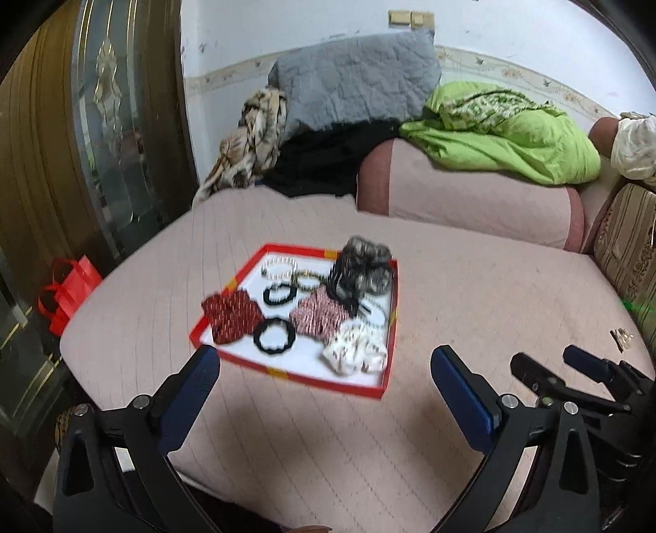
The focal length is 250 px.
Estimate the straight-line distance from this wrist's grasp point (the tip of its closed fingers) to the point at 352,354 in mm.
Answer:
147

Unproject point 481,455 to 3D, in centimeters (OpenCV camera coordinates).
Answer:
(17.3, 20.2, 18.6)

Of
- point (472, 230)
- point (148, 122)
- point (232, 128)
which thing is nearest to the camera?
point (472, 230)

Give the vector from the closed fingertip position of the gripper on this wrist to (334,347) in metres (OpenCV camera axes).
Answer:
(0.010, 0.047, 0.145)

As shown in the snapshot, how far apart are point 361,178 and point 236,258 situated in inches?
17.44

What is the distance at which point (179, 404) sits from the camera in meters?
0.068

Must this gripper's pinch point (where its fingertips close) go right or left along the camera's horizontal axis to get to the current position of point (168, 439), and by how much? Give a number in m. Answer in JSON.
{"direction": "left", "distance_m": 0.050}

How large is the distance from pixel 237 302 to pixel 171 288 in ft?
0.655

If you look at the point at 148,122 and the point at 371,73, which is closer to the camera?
the point at 371,73

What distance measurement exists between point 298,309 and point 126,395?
0.961 ft

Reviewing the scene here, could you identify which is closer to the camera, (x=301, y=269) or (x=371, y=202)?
(x=301, y=269)

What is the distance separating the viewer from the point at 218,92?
0.883m

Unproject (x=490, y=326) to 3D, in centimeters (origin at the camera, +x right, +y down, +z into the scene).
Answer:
(27.0, 8.7, 34.6)

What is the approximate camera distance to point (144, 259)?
1.766ft

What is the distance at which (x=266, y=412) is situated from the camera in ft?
0.822

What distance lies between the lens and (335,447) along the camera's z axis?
0.718 feet

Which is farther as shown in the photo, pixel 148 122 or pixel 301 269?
pixel 148 122

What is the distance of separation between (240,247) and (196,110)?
37.38 inches

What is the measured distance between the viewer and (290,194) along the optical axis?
75.2 cm

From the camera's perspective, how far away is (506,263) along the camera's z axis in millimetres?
481

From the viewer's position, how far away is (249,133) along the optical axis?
75.4 cm

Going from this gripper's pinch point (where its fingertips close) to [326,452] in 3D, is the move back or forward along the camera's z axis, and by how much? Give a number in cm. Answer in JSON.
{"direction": "forward", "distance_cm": 8.3}

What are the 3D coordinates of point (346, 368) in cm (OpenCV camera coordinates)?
(2.2, 10.2, 25.9)

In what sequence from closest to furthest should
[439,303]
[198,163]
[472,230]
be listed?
[439,303] < [472,230] < [198,163]

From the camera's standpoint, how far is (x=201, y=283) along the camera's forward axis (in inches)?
17.51

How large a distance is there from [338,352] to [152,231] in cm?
107.1

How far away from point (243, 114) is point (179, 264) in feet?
2.226
